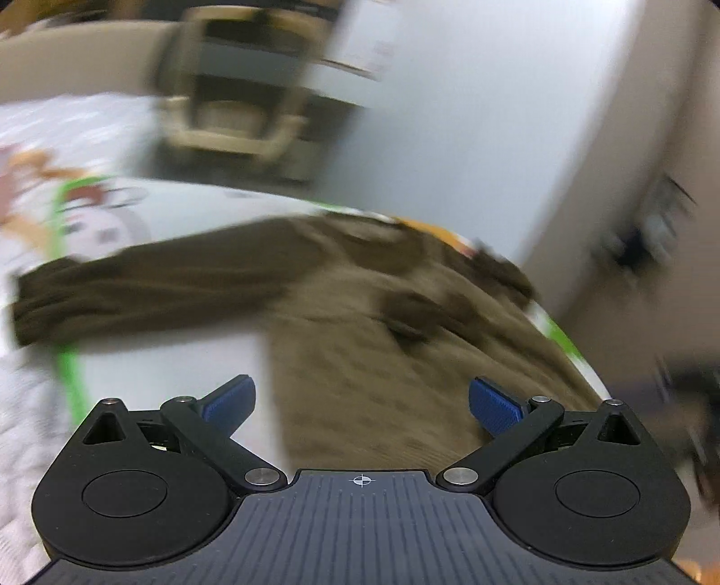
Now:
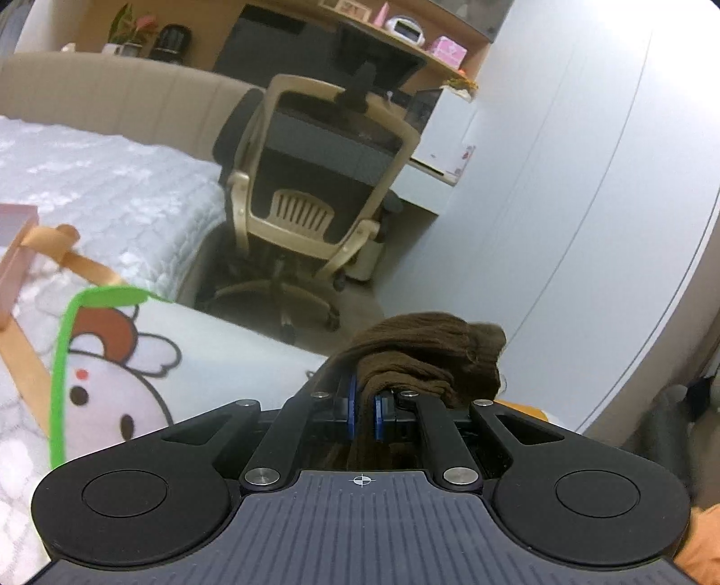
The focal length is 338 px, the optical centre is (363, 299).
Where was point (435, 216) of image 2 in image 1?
[364, 109]
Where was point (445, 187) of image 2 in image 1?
[369, 82]
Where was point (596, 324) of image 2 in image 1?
[507, 171]
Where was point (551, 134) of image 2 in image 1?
[456, 21]
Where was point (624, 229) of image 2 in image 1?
[524, 89]
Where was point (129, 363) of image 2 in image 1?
[108, 204]
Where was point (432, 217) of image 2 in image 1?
[361, 110]
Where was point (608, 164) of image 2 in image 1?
[507, 39]
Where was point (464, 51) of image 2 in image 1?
out of view
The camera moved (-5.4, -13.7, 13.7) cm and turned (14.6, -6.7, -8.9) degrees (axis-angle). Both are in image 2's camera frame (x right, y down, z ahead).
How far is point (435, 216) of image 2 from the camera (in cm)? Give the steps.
Same point in image 1: (364, 109)
Lens distortion: too large to triangulate
Depth by eye ≈ 159.0 cm
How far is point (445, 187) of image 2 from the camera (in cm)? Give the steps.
Same point in image 1: (369, 82)
Lens distortion: too large to triangulate
Depth by eye ≈ 147.7 cm
